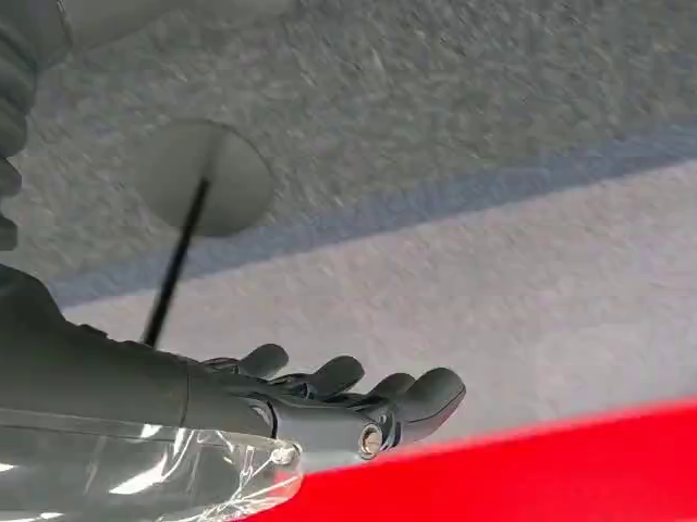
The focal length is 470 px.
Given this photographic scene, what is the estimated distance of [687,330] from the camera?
4.364ft

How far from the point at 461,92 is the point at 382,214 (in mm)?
315

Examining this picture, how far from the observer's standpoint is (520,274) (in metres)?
1.207

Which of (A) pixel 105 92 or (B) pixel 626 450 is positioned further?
(B) pixel 626 450

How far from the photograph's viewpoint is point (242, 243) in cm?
114.4

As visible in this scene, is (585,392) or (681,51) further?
(585,392)

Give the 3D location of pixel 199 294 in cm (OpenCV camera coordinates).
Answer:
(-38.4, 8.6, 120.6)

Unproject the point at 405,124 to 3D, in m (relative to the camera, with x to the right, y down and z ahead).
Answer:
(0.115, -0.277, 0.961)

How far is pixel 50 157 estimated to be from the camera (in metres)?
0.981

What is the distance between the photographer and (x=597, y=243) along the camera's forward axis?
3.762 ft

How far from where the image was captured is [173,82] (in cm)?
89.7

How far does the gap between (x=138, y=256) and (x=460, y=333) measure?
88.3 centimetres

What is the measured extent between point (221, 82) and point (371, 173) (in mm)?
358

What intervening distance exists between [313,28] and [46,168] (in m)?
0.648

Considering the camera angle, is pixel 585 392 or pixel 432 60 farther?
pixel 585 392

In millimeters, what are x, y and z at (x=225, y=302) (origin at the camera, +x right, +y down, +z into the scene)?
(-323, 111, 1231)

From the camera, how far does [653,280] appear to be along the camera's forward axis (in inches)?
48.02

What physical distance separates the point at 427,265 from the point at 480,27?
55.0cm

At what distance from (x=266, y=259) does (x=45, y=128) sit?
544mm

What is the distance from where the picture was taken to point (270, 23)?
838mm

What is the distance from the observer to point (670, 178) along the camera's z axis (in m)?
1.038
